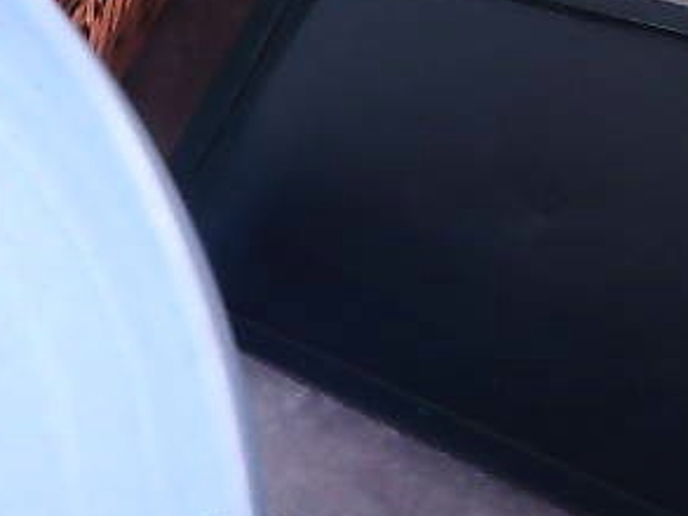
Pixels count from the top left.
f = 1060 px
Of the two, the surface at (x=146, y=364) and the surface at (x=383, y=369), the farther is the surface at (x=383, y=369).
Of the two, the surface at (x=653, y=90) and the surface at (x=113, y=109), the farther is the surface at (x=653, y=90).
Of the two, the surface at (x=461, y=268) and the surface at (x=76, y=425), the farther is the surface at (x=461, y=268).
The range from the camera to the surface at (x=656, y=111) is thirty-five centimetres.
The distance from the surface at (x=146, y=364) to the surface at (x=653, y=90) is twenty-six centimetres.
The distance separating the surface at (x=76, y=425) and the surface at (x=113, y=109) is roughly five centimetres.
